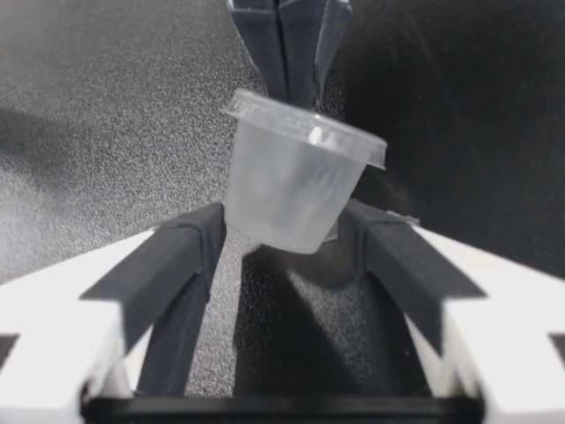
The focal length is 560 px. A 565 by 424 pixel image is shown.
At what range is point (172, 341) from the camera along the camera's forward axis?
0.322 ft

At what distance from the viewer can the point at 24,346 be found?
0.201ft

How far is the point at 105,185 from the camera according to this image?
0.197 m

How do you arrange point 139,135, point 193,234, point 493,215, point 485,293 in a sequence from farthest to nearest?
point 139,135 → point 493,215 → point 193,234 → point 485,293

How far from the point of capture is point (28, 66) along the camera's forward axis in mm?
237

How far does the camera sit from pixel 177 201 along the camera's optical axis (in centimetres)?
18.4

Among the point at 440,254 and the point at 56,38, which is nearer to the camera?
the point at 440,254

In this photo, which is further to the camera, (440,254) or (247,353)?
(247,353)

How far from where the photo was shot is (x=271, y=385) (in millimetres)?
151

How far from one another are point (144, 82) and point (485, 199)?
12.9 cm

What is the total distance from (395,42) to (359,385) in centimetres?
10.5

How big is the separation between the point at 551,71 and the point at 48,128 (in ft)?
0.580

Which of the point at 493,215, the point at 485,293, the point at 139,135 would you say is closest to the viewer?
the point at 485,293

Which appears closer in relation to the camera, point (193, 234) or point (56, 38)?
point (193, 234)

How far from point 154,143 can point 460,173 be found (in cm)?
10.4

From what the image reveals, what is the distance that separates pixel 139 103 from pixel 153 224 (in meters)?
0.050

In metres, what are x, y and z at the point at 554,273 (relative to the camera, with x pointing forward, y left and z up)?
(0.136, -0.067, -0.013)

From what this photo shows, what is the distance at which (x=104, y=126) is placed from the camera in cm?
20.8

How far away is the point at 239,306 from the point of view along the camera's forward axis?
6.40 inches

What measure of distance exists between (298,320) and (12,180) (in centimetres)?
13.0

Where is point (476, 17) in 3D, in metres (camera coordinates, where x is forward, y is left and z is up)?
(0.171, -0.060, 0.062)

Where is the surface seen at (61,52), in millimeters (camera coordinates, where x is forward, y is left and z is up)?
(233, 91, 70)

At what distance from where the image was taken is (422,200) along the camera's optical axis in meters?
0.155
